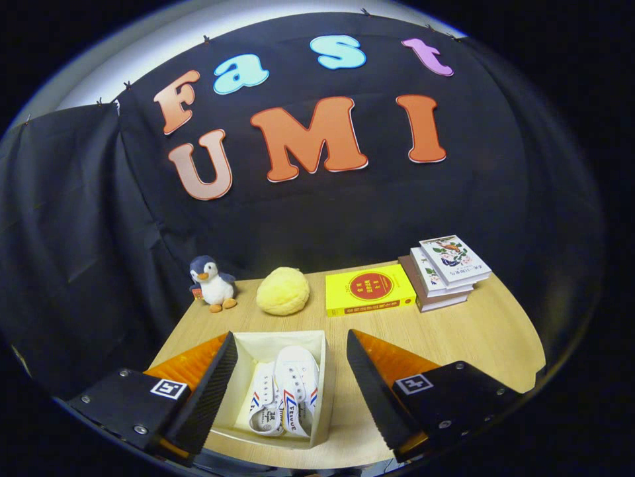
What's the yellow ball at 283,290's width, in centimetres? I'd put it at 15.3 cm.
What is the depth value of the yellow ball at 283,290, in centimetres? Roughly 60.0 cm.
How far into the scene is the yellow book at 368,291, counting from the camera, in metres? I'd estimate 0.577 m.
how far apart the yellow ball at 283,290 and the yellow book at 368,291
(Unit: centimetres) About 24.1 cm.
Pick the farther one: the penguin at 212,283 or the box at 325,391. Farther: the penguin
